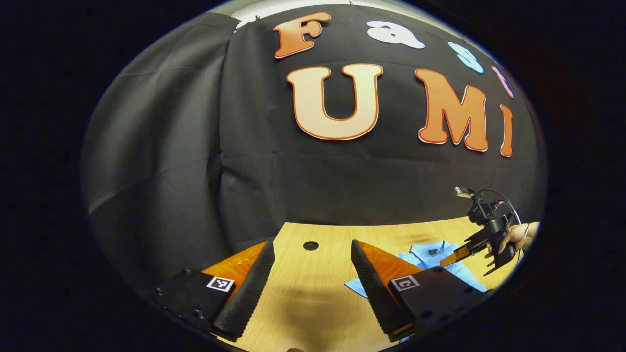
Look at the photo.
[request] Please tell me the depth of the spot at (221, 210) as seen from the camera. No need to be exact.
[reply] It's roughly 0.48 m from the lens.
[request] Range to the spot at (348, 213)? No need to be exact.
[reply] Roughly 0.60 m from the viewpoint.
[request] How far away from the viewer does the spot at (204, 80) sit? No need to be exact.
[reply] Looks like 0.34 m.
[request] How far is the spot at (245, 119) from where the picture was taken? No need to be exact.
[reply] The depth is 0.48 m.
